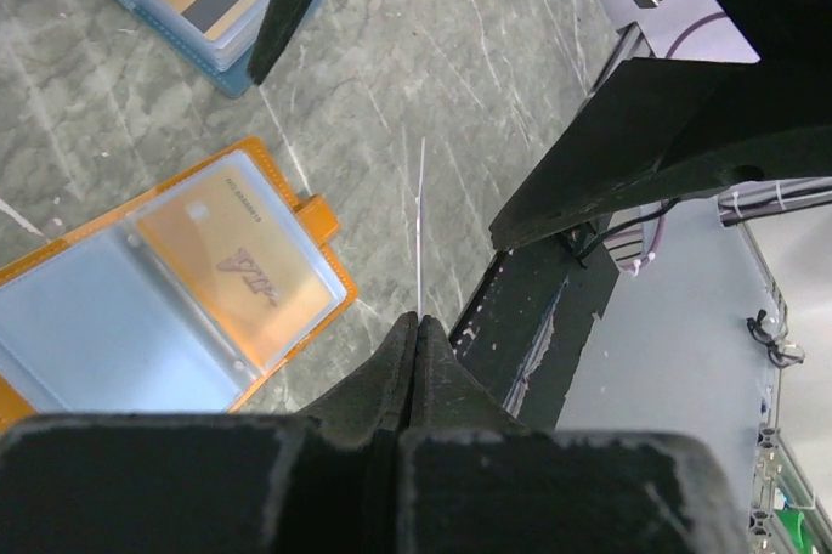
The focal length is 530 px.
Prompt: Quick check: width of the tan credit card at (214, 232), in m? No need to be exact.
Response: 0.05

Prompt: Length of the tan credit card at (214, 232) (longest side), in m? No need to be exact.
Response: 0.09

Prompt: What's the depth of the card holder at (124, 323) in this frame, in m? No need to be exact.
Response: 0.22

